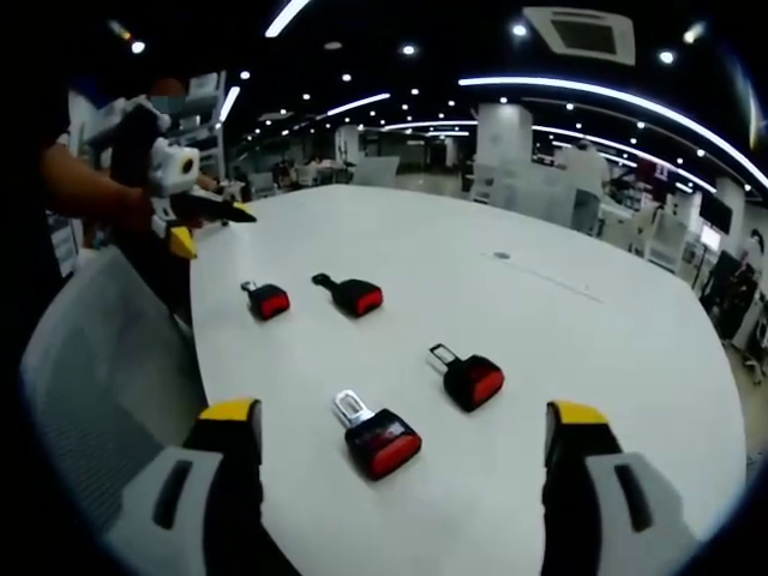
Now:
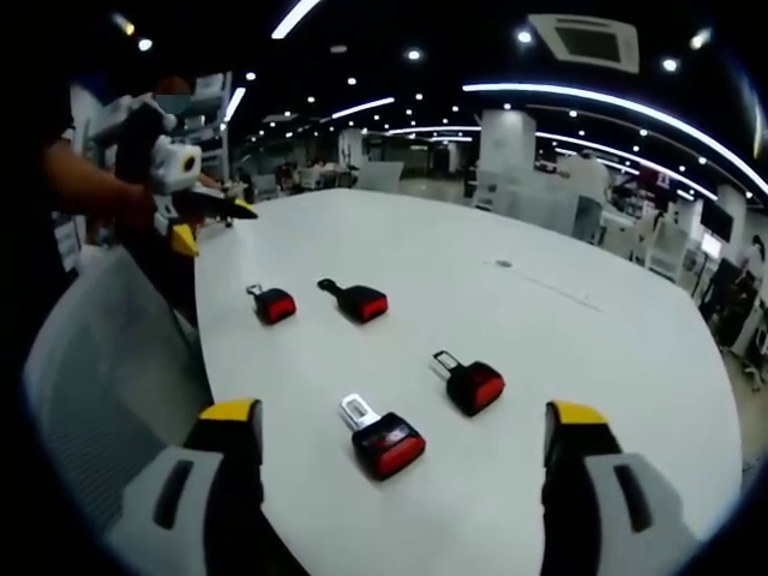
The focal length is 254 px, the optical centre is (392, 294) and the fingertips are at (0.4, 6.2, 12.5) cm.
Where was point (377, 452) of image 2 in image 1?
[371, 450]
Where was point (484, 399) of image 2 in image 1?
[482, 394]
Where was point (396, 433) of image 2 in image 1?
[391, 431]
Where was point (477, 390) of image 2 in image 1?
[475, 385]
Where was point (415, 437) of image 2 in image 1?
[411, 435]
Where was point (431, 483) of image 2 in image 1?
[428, 481]
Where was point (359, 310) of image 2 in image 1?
[354, 304]
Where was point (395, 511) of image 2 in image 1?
[392, 510]
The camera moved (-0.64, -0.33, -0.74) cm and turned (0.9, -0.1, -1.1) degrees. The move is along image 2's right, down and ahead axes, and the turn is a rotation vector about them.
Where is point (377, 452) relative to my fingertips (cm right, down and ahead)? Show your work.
Same point in image 1: (371, 450)
Lens distortion: too large to triangulate
Depth by eye ≈ 17.1 cm
Right of the camera ≈ -1.1 cm
Down from the camera ≈ 12.3 cm
From the fingertips = (right, down, depth) - fingertips = (-1.1, 12.3, 17.1) - (0.4, 6.2, 12.5) = (-1.5, 6.1, 4.6) cm
Would closing now pinch that exact spot? no
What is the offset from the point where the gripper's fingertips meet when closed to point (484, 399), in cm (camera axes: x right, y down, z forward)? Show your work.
Same point in image 1: (482, 394)
Lens distortion: too large to triangulate
Depth by eye ≈ 22.5 cm
Right of the camera ≈ 9.1 cm
Down from the camera ≈ 10.3 cm
From the fingertips = (right, down, depth) - fingertips = (9.1, 10.3, 22.5) - (0.4, 6.2, 12.5) = (8.7, 4.1, 10.0) cm
Would closing now pinch that exact spot? no
